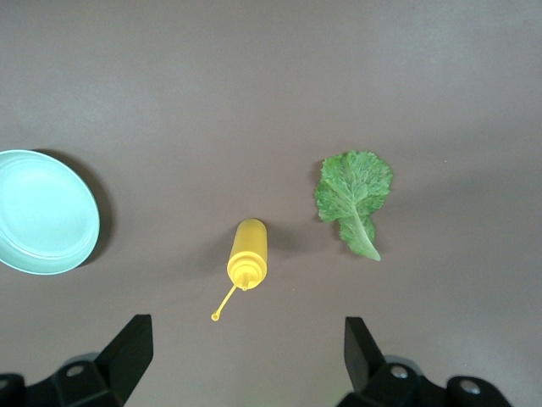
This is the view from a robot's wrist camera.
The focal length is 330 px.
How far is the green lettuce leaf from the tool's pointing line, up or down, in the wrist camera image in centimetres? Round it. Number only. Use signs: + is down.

-5

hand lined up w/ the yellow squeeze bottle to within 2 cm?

No

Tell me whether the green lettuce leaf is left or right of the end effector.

right

